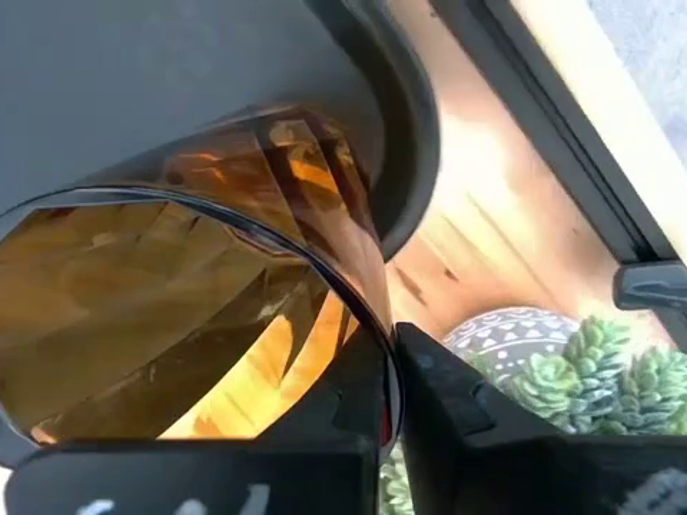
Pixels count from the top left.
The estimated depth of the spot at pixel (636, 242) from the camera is 205 millimetres.
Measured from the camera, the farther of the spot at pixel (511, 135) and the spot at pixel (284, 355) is the spot at pixel (511, 135).
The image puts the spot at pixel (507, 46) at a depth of 170 millimetres.
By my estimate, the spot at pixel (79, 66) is 198 millimetres from the camera.
